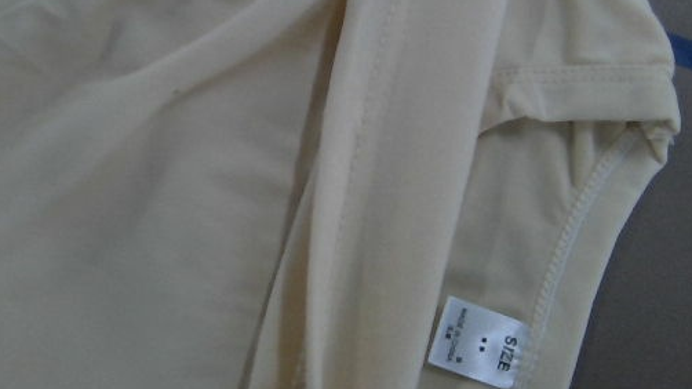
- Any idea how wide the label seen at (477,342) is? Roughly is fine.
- I'd estimate 26 millimetres.
